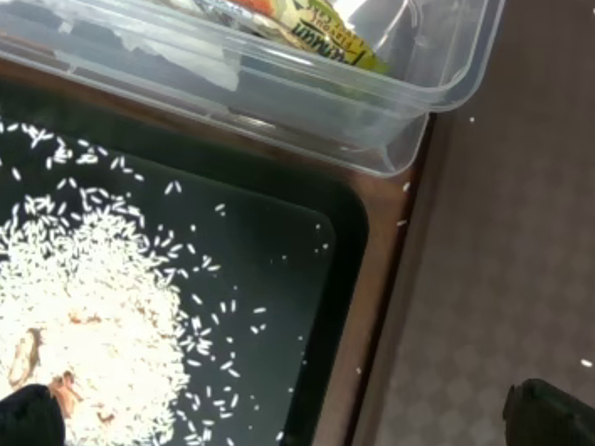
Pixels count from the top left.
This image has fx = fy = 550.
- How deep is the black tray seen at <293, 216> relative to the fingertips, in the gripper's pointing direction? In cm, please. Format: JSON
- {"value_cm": 20.7}
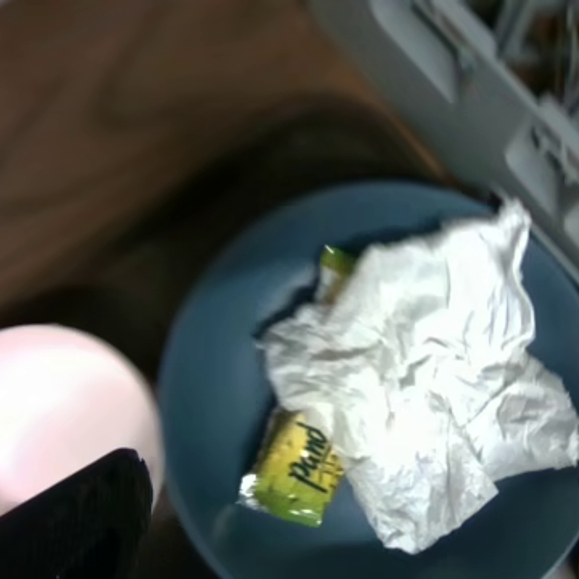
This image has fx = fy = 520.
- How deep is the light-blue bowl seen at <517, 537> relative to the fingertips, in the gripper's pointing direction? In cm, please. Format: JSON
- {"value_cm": 9.2}
